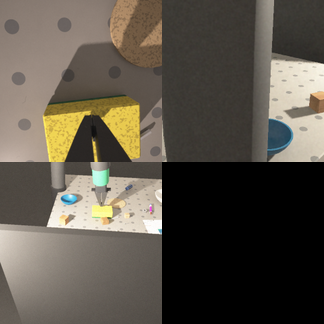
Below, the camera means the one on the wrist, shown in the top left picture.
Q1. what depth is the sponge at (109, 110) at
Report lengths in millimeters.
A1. 130 mm

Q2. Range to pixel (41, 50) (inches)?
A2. 5.7 in

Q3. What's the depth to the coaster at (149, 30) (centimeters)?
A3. 15.1 cm

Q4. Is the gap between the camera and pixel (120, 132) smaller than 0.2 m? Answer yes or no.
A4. yes

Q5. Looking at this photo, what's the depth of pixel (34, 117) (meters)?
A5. 0.157 m

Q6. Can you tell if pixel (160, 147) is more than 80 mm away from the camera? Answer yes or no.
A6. yes

